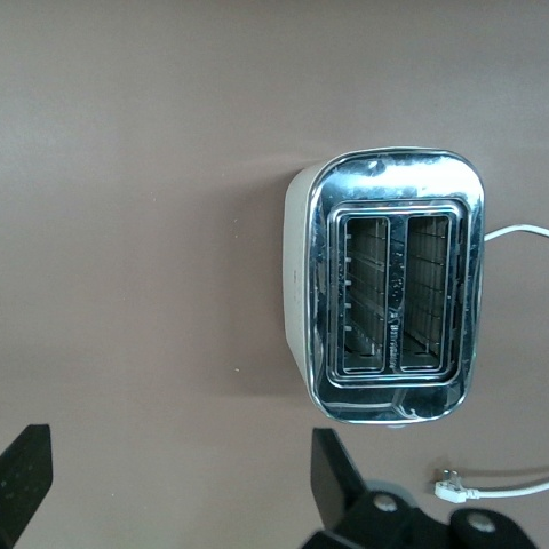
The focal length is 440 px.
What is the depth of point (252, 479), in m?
0.619
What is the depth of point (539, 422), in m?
0.595
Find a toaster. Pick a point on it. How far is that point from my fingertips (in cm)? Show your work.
Where the fingertips would meet: pixel (185, 437), depth ≈ 16.4 cm
Toaster: pixel (395, 286), depth ≈ 39.3 cm
Forward = object depth − fingertip depth = 39.3 − 16.4 = 22.9 cm
Right of the fingertips ≈ 17.2 cm
Down from the fingertips ≈ -5.1 cm
Distance = √(forward² + right² + down²) = √(22.9² + 17.2² + (-5.1)²) = 29.1 cm
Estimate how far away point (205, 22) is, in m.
0.520
